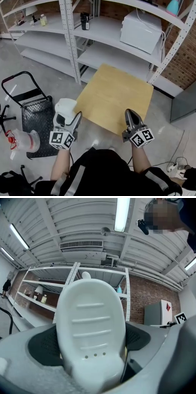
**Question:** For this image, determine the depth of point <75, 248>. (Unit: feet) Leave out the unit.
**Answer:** 3.9

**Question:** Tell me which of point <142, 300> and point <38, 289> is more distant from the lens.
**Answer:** point <142, 300>

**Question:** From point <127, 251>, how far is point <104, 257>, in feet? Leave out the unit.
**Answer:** 2.3

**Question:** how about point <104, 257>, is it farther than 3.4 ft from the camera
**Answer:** Yes.

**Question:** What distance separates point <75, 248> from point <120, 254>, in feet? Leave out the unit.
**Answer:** 4.1

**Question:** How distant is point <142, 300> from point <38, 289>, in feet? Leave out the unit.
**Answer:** 8.8

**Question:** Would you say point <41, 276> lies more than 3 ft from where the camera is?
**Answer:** Yes.

